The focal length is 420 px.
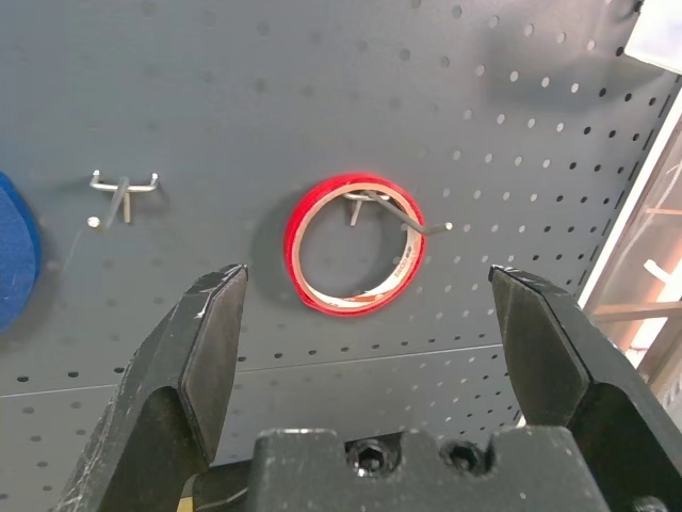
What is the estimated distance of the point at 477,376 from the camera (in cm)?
36.7

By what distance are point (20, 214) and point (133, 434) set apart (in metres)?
0.172

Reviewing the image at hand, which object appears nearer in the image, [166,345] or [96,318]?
[166,345]

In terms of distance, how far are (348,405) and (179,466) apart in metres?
0.264

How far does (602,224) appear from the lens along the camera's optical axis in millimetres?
333

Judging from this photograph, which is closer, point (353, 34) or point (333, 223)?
point (353, 34)

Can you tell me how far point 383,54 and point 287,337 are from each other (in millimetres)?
180

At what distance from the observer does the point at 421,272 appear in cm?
29.3

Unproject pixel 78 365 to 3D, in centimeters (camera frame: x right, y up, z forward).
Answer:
(-14.9, -6.6, 24.3)

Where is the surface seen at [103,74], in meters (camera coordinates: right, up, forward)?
(-0.101, 0.077, 0.185)

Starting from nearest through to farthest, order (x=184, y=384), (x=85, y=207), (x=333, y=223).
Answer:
(x=184, y=384) < (x=85, y=207) < (x=333, y=223)

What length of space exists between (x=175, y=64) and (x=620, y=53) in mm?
265

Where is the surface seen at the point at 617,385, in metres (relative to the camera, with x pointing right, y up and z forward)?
(0.050, -0.024, 0.075)

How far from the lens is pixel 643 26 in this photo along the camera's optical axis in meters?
0.262

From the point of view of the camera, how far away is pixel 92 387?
0.252m

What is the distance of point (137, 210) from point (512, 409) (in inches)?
14.87

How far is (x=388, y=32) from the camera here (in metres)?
0.215

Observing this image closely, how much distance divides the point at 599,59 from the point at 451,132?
10.7 centimetres

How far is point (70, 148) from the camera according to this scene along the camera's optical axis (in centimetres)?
19.3

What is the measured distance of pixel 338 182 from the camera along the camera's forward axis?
9.23 inches

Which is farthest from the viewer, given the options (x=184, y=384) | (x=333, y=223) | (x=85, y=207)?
(x=333, y=223)

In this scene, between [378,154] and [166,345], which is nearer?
[166,345]

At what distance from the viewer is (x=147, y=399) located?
0.237 feet
